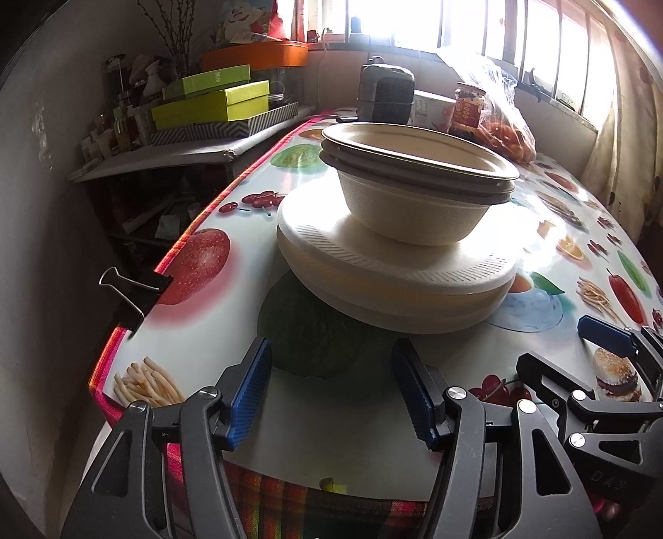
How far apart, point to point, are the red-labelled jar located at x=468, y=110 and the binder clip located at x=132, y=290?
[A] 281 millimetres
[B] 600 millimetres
[B]
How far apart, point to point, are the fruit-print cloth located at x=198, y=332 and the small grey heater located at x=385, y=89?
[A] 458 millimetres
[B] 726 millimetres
[A]
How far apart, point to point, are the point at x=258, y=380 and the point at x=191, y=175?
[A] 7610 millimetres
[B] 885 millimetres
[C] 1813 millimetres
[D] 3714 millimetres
[B]
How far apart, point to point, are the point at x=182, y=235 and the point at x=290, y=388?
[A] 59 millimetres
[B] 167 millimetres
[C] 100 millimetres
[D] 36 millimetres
[B]
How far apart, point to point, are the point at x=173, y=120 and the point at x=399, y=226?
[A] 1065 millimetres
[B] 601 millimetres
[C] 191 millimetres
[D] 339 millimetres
[B]
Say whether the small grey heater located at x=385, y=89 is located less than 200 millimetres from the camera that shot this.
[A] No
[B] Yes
[A]
